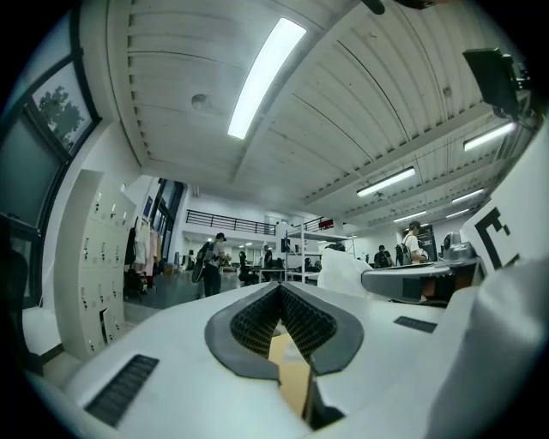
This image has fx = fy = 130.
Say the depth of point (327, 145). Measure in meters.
1.71 m.
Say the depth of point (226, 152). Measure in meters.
1.86 m.
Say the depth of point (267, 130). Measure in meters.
1.53 m.
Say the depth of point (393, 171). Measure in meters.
1.97 m.
